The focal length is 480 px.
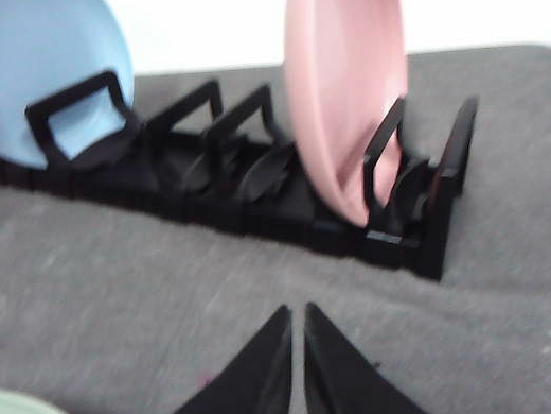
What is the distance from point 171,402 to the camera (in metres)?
0.246

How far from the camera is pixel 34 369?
27.1 cm

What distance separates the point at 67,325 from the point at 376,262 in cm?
19.7

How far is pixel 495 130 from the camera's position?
0.477 m

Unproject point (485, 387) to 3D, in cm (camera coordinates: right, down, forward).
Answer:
(10.5, 9.0, 23.7)

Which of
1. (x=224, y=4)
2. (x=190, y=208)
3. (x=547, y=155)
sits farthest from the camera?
(x=224, y=4)

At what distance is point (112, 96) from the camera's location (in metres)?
0.472

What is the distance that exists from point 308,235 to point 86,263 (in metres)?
0.158

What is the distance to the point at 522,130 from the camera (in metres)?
0.473

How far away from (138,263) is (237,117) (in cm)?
13.1

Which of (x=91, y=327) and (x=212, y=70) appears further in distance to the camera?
(x=212, y=70)

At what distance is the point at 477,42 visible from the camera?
696 millimetres

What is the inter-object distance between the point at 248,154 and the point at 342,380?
1.181ft

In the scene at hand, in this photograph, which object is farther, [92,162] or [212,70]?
[212,70]

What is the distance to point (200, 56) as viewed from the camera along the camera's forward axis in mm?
701

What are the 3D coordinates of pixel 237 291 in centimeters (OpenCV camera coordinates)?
(-2.4, 5.4, 31.0)

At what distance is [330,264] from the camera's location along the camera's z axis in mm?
325
